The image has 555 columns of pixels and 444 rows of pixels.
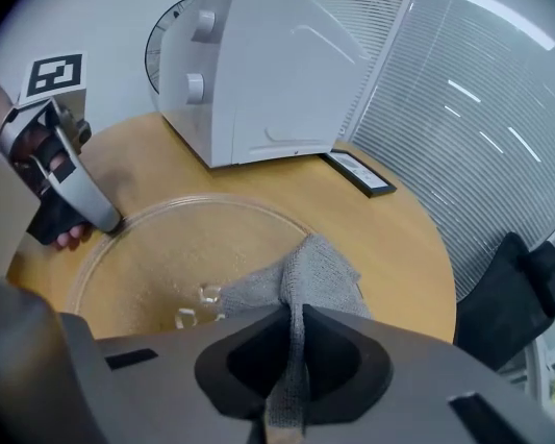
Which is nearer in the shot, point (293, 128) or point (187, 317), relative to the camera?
point (187, 317)

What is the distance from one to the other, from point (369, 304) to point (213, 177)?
0.827 feet

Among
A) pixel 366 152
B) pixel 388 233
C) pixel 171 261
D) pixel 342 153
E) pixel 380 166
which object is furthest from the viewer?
pixel 366 152

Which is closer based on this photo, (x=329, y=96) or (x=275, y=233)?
(x=275, y=233)

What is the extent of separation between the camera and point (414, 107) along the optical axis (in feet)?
1.36

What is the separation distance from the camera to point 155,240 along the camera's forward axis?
0.433ft

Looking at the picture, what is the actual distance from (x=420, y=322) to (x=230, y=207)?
0.26 m

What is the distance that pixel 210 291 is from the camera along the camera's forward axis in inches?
4.54

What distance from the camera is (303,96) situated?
203 millimetres

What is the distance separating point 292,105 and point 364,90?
62.9 cm

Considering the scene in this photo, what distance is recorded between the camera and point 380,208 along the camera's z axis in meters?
0.27

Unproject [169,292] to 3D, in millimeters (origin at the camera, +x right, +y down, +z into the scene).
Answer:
(-86, 54, 106)

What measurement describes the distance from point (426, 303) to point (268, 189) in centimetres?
27.0

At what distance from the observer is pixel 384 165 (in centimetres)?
61.8

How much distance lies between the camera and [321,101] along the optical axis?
23.0 cm

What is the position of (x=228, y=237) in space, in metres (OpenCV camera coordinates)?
(-0.048, 0.015, 0.152)

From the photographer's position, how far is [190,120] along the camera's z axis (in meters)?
0.20

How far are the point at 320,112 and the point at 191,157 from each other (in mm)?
240

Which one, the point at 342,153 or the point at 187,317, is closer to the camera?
the point at 187,317

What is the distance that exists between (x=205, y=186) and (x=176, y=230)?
0.08 m

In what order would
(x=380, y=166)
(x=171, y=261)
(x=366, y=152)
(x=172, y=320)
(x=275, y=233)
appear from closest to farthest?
1. (x=172, y=320)
2. (x=171, y=261)
3. (x=275, y=233)
4. (x=380, y=166)
5. (x=366, y=152)

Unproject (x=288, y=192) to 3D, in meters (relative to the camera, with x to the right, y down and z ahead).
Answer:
(0.017, -0.044, 0.231)

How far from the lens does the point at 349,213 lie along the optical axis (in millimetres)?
230
